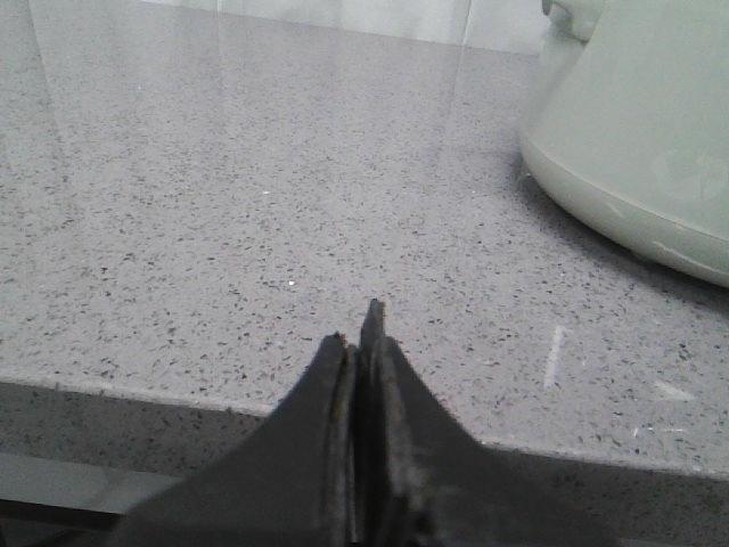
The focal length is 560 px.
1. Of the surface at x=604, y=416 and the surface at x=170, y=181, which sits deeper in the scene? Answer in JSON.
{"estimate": "surface at x=170, y=181"}
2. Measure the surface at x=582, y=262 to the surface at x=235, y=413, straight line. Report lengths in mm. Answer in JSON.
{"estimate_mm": 187}
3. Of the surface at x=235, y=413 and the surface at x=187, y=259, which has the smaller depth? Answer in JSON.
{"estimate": "surface at x=235, y=413"}
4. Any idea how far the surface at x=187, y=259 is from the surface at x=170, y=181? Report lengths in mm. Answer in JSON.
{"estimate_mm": 81}
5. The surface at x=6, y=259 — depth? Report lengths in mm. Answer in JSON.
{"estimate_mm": 231}
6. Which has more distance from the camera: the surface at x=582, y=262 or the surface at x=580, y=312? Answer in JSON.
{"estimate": "surface at x=582, y=262"}
